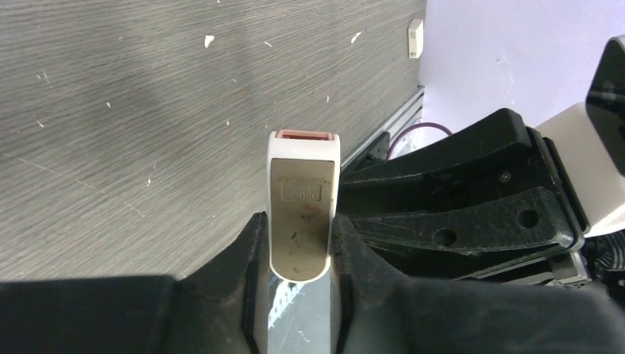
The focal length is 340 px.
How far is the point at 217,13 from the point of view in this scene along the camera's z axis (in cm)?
23.5

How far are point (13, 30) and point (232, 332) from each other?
16.9 cm

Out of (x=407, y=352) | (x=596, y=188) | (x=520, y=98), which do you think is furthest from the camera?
(x=520, y=98)

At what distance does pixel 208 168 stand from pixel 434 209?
0.550ft

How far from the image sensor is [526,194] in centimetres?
13.9

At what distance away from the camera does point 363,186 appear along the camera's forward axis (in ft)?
0.60

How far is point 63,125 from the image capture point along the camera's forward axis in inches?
6.73

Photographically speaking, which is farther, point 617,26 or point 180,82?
point 617,26

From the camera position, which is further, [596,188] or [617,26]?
[617,26]

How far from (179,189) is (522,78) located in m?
0.63

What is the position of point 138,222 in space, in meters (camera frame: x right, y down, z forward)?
(-0.115, 0.030, 0.223)

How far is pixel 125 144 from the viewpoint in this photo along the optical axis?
0.663 ft

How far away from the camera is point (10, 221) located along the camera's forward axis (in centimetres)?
16.1

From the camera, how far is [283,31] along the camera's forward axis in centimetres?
29.9

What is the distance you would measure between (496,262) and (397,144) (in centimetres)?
51.3

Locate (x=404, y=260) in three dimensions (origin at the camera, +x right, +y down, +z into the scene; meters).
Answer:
(0.046, 0.042, 0.171)

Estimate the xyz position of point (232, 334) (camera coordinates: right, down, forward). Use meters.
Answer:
(-0.015, 0.029, 0.063)

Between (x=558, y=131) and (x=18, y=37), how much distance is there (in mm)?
248

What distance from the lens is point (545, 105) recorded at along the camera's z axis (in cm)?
62.1

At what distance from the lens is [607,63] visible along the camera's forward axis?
0.13 metres

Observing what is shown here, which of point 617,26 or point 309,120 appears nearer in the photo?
point 309,120

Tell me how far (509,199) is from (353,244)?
8.1cm

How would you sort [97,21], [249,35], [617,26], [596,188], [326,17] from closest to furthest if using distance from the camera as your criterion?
[596,188] → [97,21] → [249,35] → [326,17] → [617,26]
